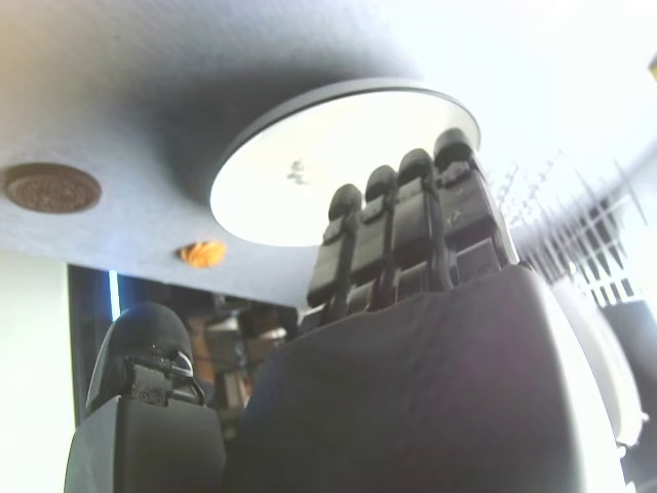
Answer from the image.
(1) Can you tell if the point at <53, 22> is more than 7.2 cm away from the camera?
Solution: yes
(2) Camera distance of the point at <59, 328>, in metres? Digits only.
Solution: 0.473
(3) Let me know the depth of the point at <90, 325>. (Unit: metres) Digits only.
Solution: 0.508
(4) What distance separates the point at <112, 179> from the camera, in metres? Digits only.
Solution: 0.209
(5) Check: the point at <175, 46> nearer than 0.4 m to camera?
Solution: yes
